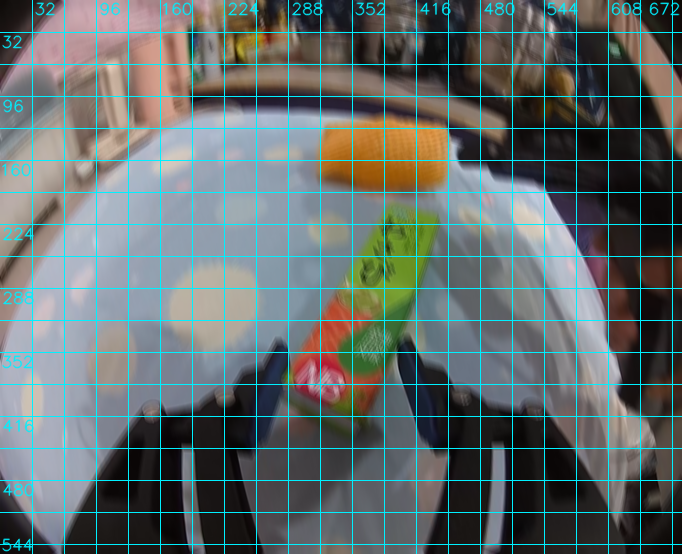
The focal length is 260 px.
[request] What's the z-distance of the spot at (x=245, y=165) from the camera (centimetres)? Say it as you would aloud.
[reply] twenty-five centimetres
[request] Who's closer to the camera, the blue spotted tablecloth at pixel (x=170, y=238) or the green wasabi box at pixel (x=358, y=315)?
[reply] the green wasabi box
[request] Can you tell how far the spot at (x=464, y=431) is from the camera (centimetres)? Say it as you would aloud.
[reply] six centimetres
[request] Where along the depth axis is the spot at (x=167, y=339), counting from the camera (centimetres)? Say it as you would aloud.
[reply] thirteen centimetres
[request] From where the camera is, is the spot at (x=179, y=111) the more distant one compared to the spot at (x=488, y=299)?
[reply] yes
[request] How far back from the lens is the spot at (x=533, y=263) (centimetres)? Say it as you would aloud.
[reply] twenty-one centimetres
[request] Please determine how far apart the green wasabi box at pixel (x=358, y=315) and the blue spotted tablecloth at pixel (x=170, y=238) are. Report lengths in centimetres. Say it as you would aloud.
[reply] seventeen centimetres
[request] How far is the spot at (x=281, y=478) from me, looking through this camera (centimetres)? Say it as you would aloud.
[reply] ten centimetres
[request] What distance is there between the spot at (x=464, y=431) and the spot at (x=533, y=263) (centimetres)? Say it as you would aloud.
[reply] twenty-three centimetres
